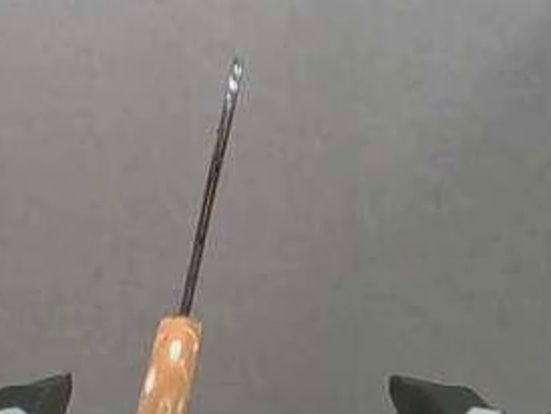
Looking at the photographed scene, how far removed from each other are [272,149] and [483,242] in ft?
1.507

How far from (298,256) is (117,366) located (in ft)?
1.341

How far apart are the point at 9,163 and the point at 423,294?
2.801ft

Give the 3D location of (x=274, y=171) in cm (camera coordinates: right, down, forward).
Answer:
(-0.4, -7.0, 158.6)

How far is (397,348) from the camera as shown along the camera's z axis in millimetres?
1543

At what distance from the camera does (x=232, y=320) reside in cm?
150.9

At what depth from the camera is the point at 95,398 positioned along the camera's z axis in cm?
144.0

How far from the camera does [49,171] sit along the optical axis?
1.521 metres

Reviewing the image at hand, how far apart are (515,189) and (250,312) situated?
599 mm

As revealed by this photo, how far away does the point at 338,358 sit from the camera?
4.996ft

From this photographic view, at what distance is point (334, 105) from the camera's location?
1.636m

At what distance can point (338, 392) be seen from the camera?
150.8 cm

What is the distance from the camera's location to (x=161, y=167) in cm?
155.5

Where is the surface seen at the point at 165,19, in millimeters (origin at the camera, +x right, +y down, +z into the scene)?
(-228, -391, 1624)

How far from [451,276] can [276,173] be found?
39.9 cm

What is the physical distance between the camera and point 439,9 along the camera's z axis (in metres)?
1.716

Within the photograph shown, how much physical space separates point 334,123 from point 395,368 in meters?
0.501

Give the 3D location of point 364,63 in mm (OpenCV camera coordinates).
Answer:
(183, -299, 1666)
